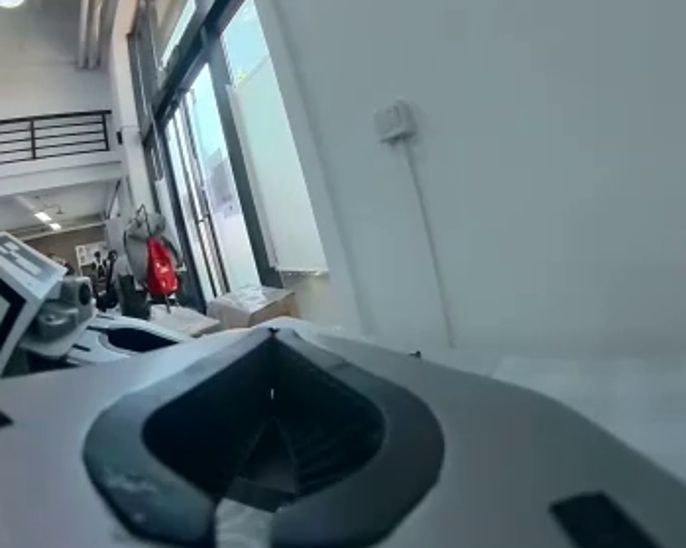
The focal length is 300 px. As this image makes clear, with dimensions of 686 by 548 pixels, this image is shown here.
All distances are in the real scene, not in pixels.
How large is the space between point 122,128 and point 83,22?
6.534 ft

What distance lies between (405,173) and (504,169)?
238 mm

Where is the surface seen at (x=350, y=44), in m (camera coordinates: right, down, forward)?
(0.047, -0.612, 0.657)

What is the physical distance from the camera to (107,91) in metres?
3.39

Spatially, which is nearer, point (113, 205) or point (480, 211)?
point (480, 211)

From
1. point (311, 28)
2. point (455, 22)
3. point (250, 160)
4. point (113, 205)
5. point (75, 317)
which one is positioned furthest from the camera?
point (113, 205)

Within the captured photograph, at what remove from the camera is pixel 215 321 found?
4.101ft

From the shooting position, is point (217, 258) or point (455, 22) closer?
point (455, 22)

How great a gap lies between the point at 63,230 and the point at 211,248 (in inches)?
203.92

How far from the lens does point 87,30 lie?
247.0cm

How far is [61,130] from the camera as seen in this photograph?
3.06 metres

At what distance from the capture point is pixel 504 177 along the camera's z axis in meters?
0.58

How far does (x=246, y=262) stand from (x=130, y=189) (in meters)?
2.67

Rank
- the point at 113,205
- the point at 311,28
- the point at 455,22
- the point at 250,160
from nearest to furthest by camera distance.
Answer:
1. the point at 455,22
2. the point at 311,28
3. the point at 250,160
4. the point at 113,205

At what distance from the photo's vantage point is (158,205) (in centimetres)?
344.5

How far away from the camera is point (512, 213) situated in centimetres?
59.9

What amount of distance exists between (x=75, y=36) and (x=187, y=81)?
3.93 metres

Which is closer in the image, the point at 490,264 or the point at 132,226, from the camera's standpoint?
the point at 490,264

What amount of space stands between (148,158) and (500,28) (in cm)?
422.0

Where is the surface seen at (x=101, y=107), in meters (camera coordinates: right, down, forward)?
(-4.035, -2.627, 3.395)

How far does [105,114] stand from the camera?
348.9 cm

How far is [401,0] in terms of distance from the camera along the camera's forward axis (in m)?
0.52

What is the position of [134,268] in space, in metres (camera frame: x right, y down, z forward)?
(-2.178, 0.043, 2.716)
